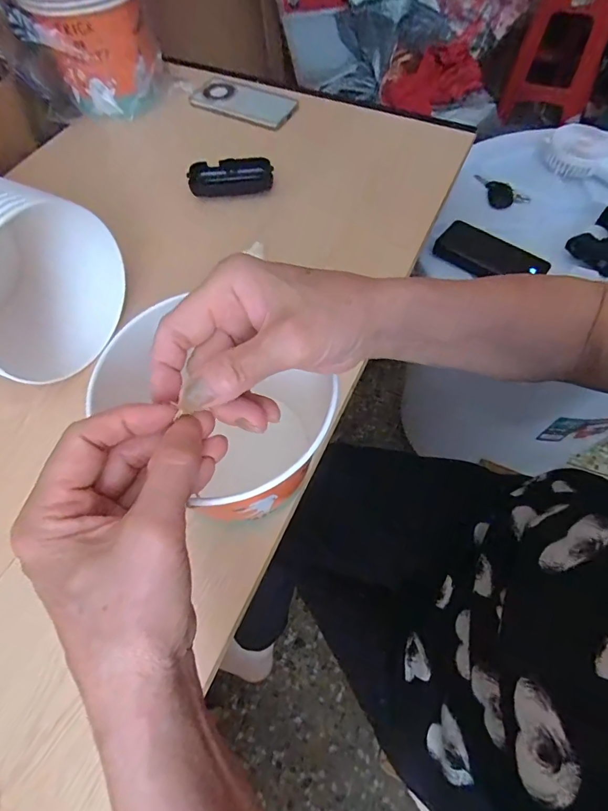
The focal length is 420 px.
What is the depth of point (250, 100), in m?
0.660
